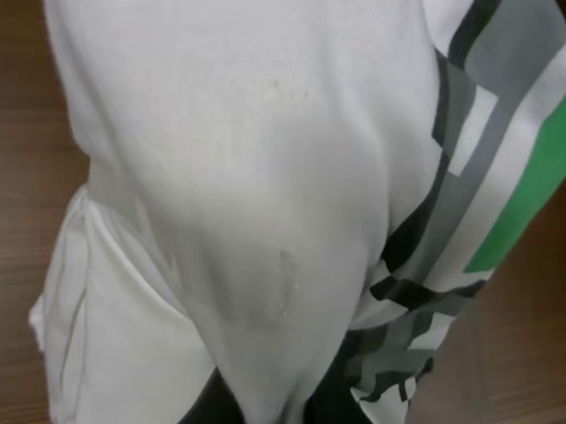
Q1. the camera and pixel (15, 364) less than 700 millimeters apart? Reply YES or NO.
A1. YES

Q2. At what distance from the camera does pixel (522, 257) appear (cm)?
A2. Approx. 52.2 centimeters

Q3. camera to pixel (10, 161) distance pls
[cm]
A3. Approx. 34.1 centimeters

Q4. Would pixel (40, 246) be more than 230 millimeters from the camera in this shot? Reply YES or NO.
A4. YES

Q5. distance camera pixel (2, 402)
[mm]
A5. Approx. 311 millimeters

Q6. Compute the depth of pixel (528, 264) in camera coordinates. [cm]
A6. Approx. 52.4 centimeters

